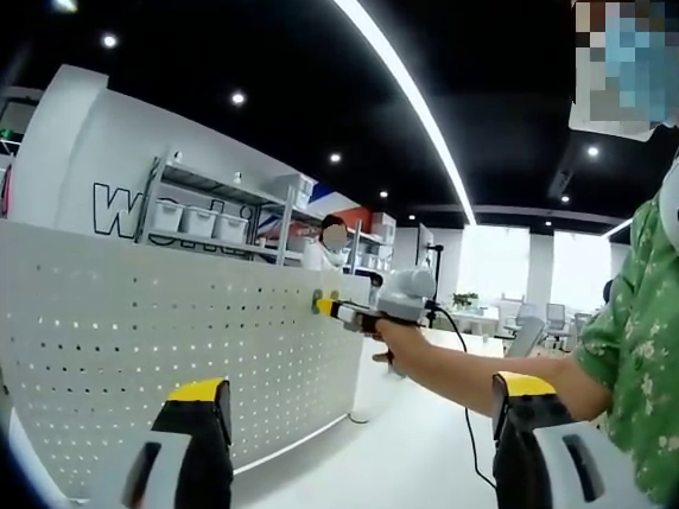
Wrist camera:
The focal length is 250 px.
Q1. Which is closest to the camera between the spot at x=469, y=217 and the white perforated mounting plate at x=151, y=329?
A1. The white perforated mounting plate at x=151, y=329

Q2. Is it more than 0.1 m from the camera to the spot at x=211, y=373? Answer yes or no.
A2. Yes

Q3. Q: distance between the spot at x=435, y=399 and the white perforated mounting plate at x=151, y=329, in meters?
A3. About 0.8 m

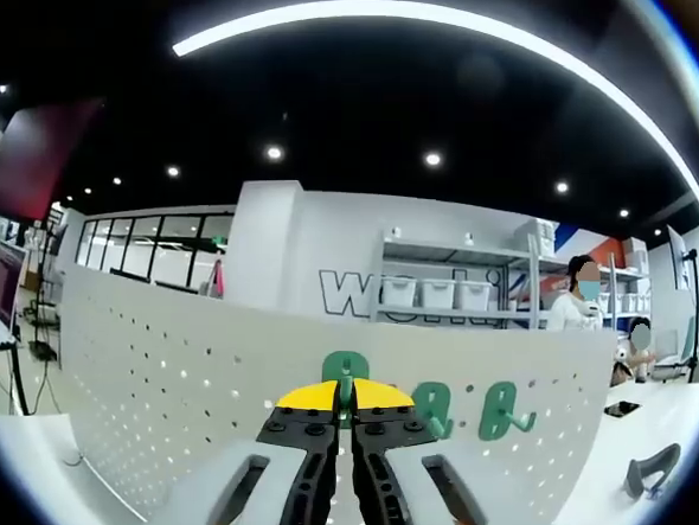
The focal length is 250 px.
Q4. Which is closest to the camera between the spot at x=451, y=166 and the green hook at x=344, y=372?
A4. The green hook at x=344, y=372

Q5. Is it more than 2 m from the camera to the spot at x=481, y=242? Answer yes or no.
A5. Yes

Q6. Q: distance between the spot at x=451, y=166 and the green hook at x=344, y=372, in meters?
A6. About 3.0 m

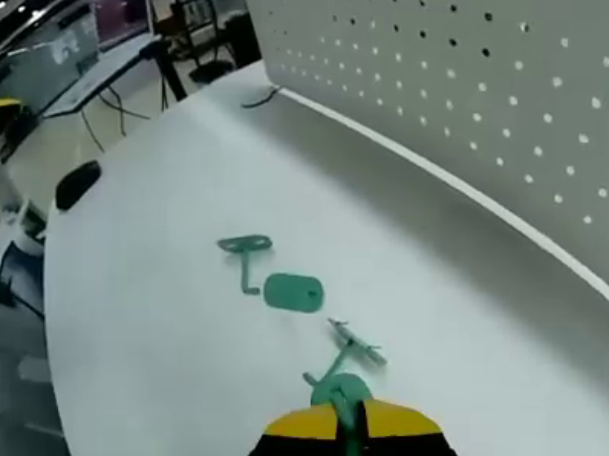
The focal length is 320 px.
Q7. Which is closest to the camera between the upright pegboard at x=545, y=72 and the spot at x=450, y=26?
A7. The upright pegboard at x=545, y=72

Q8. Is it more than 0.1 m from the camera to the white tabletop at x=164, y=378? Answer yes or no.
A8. Yes

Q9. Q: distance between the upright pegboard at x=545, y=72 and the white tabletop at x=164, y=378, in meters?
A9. About 0.3 m

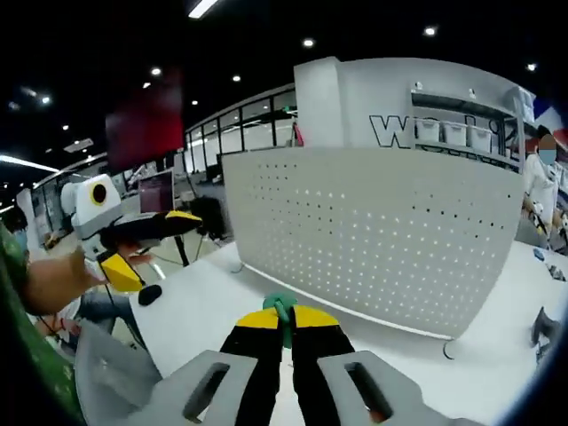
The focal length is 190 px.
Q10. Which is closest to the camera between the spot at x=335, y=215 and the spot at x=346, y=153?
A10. The spot at x=346, y=153

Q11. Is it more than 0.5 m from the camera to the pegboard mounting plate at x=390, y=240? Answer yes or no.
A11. No

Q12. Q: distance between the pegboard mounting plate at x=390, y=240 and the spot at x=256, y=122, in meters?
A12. About 4.4 m

